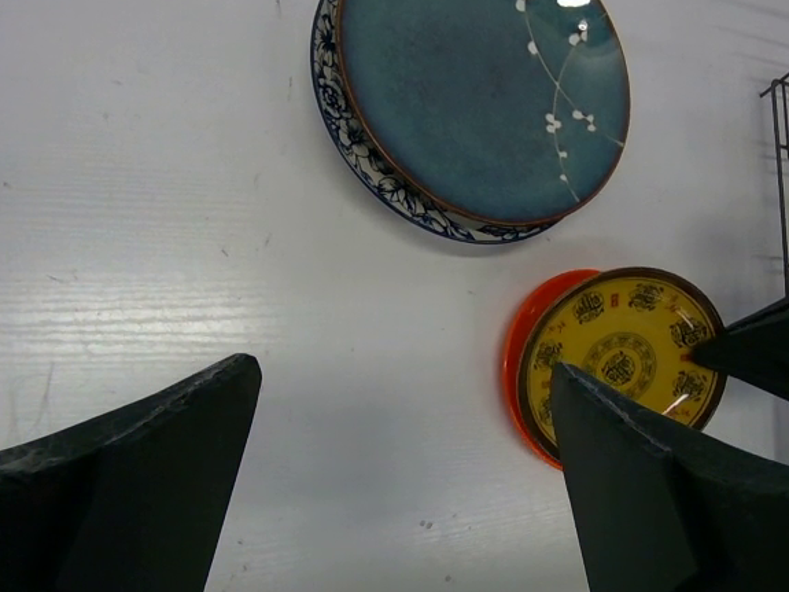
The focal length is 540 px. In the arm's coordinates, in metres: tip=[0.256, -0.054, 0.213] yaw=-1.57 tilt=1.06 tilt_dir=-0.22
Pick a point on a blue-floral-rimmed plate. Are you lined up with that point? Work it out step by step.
Blue-floral-rimmed plate: at (375, 172)
Where the gripper would land if lowered straight down: (298, 379)
Gap right in the image ≈ 0.035 m
Gap up in the image ≈ 0.124 m
Image right, in the arm's axes = (cos(yaw), sin(yaw)) = (cos(-1.57), sin(-1.57)) = (0.001, -1.000)
Image up, in the arm's axes = (-sin(yaw), cos(yaw)) = (1.000, 0.001)
Move = gap right × image right + gap up × image up = 0.035 × (0.001, -1.000) + 0.124 × (1.000, 0.001) = (0.124, -0.035) m
Target = tip + move = (0.256, -0.054) + (0.124, -0.035) = (0.380, -0.089) m
Distance to move = √(0.124² + (-0.035)²) = 0.129 m
Lined up (within 0.02 m)? 0.129 ≥ 0.02, so no
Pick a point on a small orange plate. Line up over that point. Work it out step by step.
Small orange plate: at (542, 298)
Where the gripper would land if lowered straight down: (298, 379)
Gap right in the image ≈ 0.160 m
Gap up in the image ≈ 0.056 m
Image right, in the arm's axes = (cos(yaw), sin(yaw)) = (cos(-1.57), sin(-1.57)) = (0.001, -1.000)
Image up, in the arm's axes = (-sin(yaw), cos(yaw)) = (1.000, 0.001)
Move = gap right × image right + gap up × image up = 0.160 × (0.001, -1.000) + 0.056 × (1.000, 0.001) = (0.056, -0.160) m
Target = tip + move = (0.256, -0.054) + (0.056, -0.160) = (0.312, -0.214) m
Distance to move = √(0.056² + (-0.160)²) = 0.170 m
Already lined up (within 0.02 m)? 0.170 ≥ 0.02, so no
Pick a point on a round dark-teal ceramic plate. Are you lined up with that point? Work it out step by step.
Round dark-teal ceramic plate: at (487, 85)
Where the gripper would land if lowered straight down: (298, 379)
Gap right in the image ≈ 0.113 m
Gap up in the image ≈ 0.197 m
Image right, in the arm's axes = (cos(yaw), sin(yaw)) = (cos(-1.57), sin(-1.57)) = (0.001, -1.000)
Image up, in the arm's axes = (-sin(yaw), cos(yaw)) = (1.000, 0.001)
Move = gap right × image right + gap up × image up = 0.113 × (0.001, -1.000) + 0.197 × (1.000, 0.001) = (0.197, -0.113) m
Target = tip + move = (0.256, -0.054) + (0.197, -0.113) = (0.453, -0.167) m
Distance to move = √(0.197² + (-0.113)²) = 0.227 m
Lined up (within 0.02 m)? 0.227 ≥ 0.02, so no
